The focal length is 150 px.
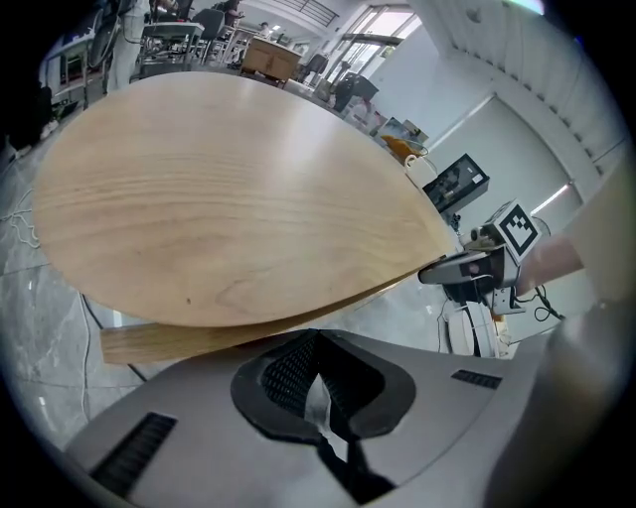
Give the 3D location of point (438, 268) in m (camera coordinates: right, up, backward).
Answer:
(0.166, -0.024, -0.180)

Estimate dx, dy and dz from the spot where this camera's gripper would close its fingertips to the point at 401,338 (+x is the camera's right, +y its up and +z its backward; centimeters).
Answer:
(49.9, -50.3, -69.3)

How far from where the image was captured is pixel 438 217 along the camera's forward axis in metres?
0.497

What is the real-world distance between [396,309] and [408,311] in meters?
0.180

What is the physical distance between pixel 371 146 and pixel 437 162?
2921 millimetres

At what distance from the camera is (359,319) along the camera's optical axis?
0.695 m

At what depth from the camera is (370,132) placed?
106.54 inches

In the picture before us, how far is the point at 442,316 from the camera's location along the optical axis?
4.126 ft

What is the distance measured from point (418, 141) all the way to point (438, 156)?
23.05 inches

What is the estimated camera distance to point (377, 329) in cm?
72.7

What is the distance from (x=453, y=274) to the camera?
163 mm

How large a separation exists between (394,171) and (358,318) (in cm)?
65.3

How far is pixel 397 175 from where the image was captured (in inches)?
14.27

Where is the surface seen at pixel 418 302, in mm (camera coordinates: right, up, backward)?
(826, -432, -1111)

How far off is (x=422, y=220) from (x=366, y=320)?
0.619 m

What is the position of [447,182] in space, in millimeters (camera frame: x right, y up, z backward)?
(1547, 865, -1416)

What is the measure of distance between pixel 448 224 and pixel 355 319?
2.461 metres

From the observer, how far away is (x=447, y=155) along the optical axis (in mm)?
1922

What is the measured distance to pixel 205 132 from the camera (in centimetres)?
8.2
